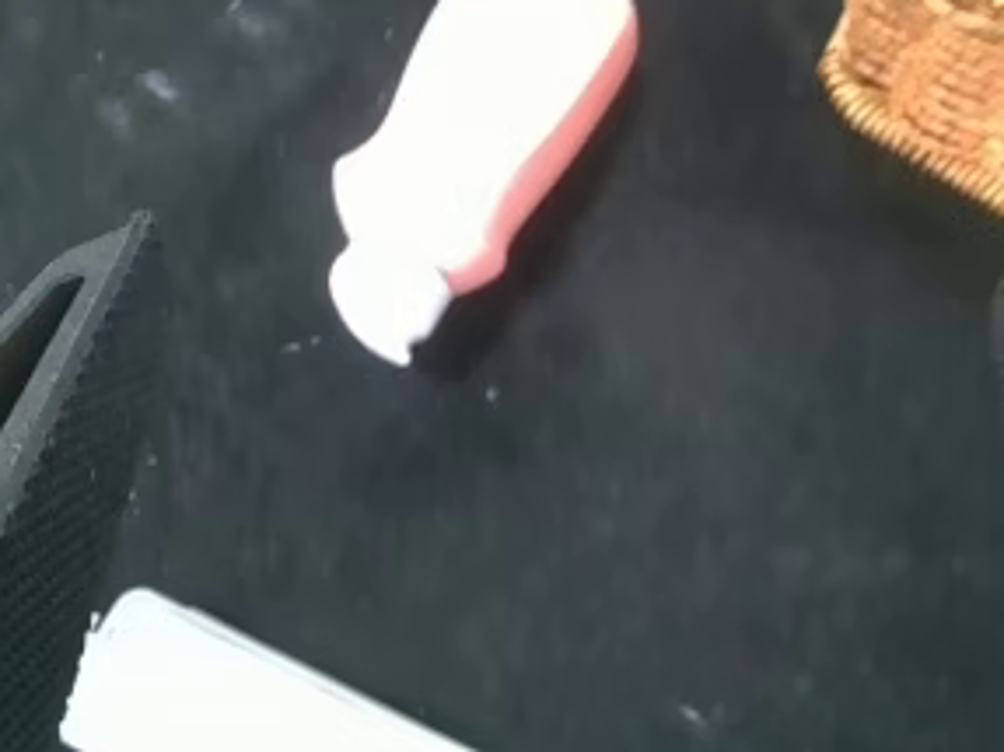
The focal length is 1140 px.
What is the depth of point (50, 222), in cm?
32.6
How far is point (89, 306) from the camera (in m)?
0.106
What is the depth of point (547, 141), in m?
0.287
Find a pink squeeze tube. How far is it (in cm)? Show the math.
Location: (522, 54)
Endpoints: (396, 102), (540, 194)
Apparent size = √((540 − 396)² + (194 − 102)²) = 171 px
Actual size ≈ 4.5 cm
Distance = focal length × actual size / apparent size = 1140 × 4.5 / 171 = 30.0 cm
